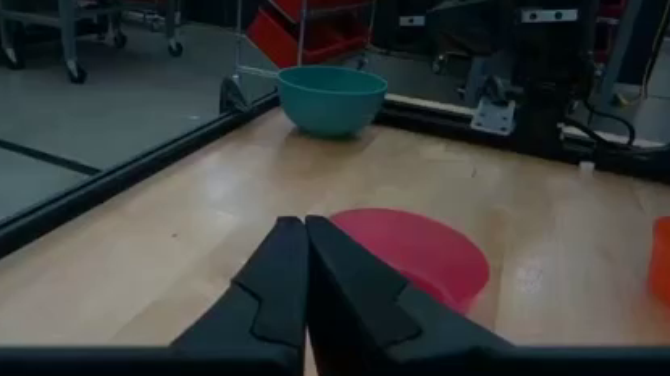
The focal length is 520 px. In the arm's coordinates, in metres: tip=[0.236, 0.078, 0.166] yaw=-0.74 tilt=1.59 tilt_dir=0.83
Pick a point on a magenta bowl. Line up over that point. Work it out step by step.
Magenta bowl: at (412, 255)
Going straight down, the gripper lands: below the picture
Error right in the picture ≈ 0.118 m
Error up in the picture ≈ 0.261 m
Picture right, in the arm's axes = (cos(yaw), sin(yaw)) = (cos(-0.74), sin(-0.74)) = (0.738, -0.674)
Picture up, in the arm's axes = (-sin(yaw), cos(yaw)) = (0.674, 0.738)
Move = error right · picture right + error up · picture up = 0.118 · (0.738, -0.674) + 0.261 · (0.674, 0.738) = (0.263, 0.113) m
Goal = tip + move = (0.236, 0.078) + (0.263, 0.113) = (0.499, 0.191) m
Length of the move = √(0.263² + 0.113²) = 0.286 m
Lined up to begin with (within 0.02 m)? 0.286 ≥ 0.02, so no
